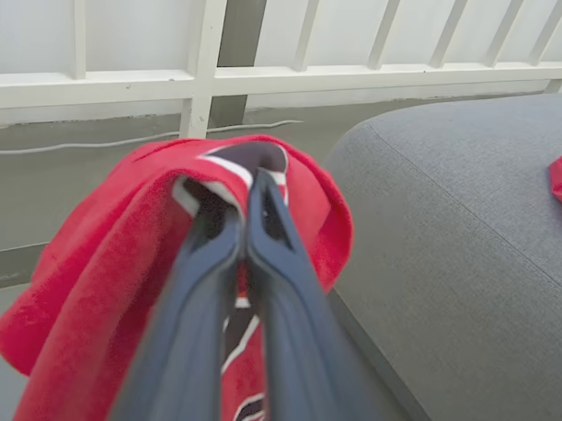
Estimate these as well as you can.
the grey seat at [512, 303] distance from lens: 0.43 meters
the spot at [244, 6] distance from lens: 0.87 meters
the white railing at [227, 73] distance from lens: 0.74 meters
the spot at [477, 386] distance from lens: 0.46 meters
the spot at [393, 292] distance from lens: 0.53 meters
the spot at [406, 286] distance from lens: 0.51 meters
